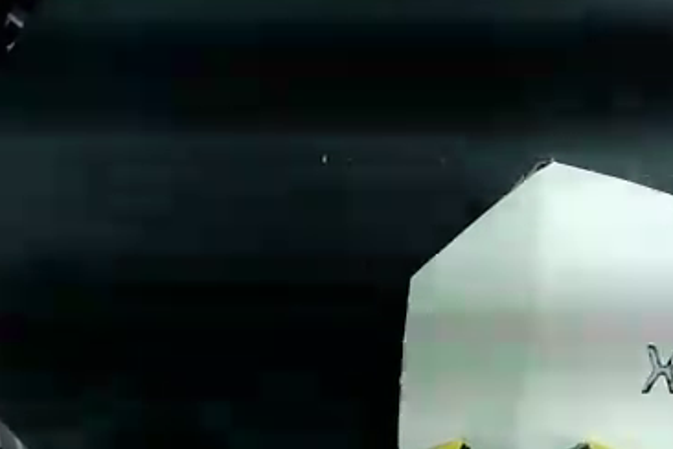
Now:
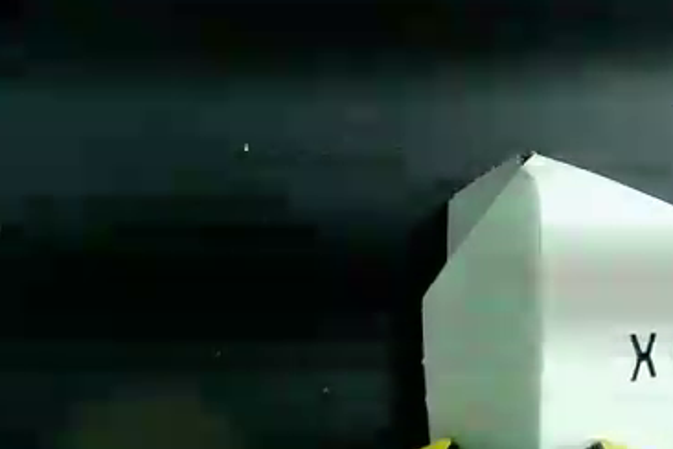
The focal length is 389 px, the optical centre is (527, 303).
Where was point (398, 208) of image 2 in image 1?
[444, 224]
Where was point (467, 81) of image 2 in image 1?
[519, 106]
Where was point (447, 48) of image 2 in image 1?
[500, 76]
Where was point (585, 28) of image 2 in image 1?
[659, 37]
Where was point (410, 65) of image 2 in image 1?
[463, 96]
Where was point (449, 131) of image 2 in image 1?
[497, 154]
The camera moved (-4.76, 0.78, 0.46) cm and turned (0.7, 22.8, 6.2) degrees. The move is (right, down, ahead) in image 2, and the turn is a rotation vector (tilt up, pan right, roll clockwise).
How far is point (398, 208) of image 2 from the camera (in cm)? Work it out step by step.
In image 1: (444, 224)
Lens distortion: too large to triangulate
Estimated depth ~ 11.6 cm
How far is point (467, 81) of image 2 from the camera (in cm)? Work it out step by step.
In image 1: (519, 106)
Lens distortion: too large to triangulate
Estimated depth ~ 13.3 cm
